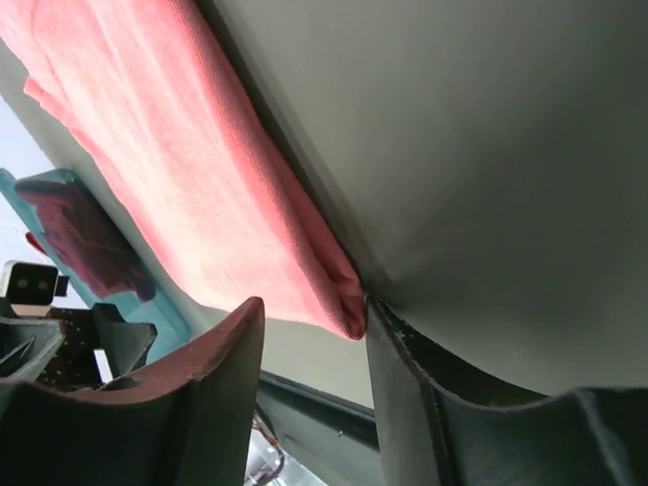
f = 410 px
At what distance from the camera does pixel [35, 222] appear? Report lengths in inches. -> roughly 20.3 in
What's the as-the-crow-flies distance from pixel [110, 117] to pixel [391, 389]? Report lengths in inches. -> roughly 8.2 in
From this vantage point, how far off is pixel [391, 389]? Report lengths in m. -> roughly 0.090 m
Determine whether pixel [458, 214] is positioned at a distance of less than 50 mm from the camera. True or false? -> false
